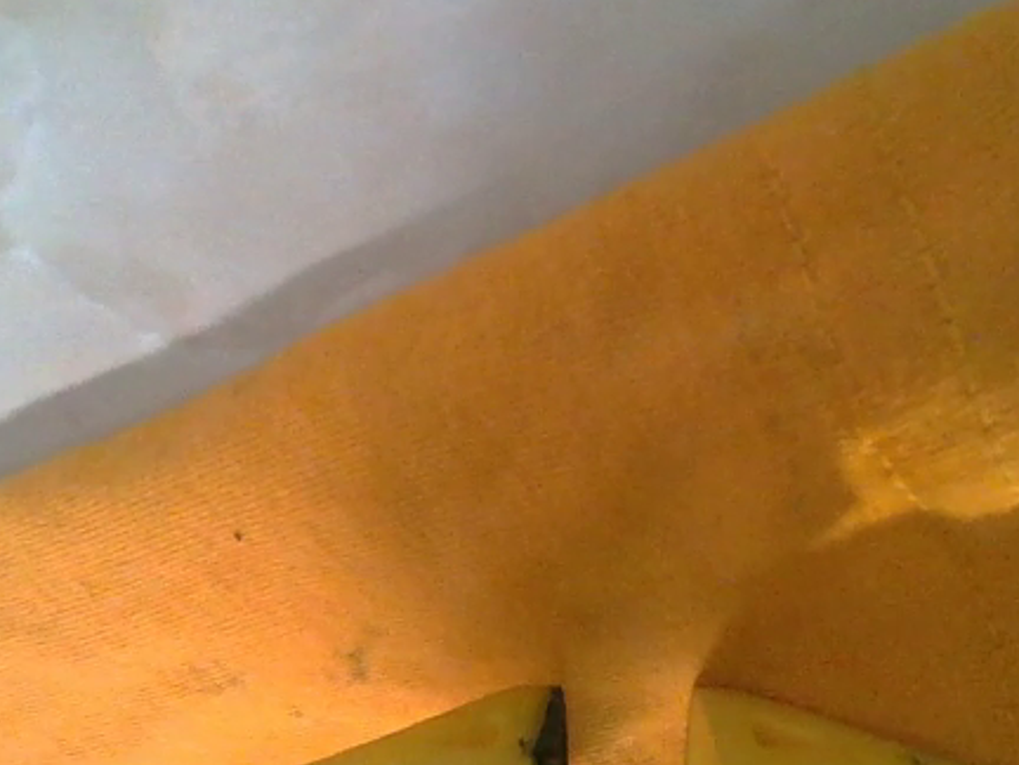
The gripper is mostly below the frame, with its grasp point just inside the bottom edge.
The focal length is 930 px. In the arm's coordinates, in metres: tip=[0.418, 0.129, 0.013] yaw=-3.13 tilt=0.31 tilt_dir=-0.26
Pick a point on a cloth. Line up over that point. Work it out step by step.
Cloth: pixel (866, 423)
Spot straight below the gripper: (629, 731)
Offset right in the picture ≈ 0.020 m
Offset up in the picture ≈ 0.036 m
Picture right, in the arm's axes = (cos(yaw), sin(yaw)) = (cos(-3.13), sin(-3.13)) = (-1.000, -0.012)
Picture up, in the arm's axes = (-sin(yaw), cos(yaw)) = (0.012, -1.000)
Move = offset right × picture right + offset up × picture up = 0.020 × (-1.000, -0.012) + 0.036 × (0.012, -1.000) = (-0.020, -0.036) m
Goal = tip + move = (0.418, 0.129) + (-0.020, -0.036) = (0.398, 0.093) m
Length of the move = √((-0.020)² + (-0.036)²) = 0.041 m
Lined up already (within 0.02 m)? 0.041 ≥ 0.02, so no
